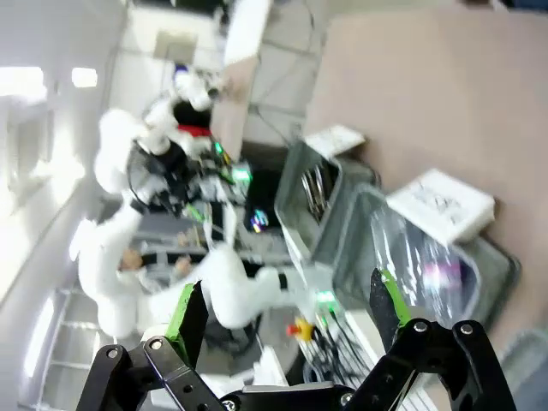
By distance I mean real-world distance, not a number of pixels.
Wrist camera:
The distance separating the spot at <285, 47> and the spot at <125, 55> is roughly 369 centimetres.
Relative to the camera, the spot at <125, 55> is deeper than the spot at <289, 85> by 197 centimetres.
As the crow flies, the spot at <319, 274> to the spot at <491, 219> is 59 centimetres.
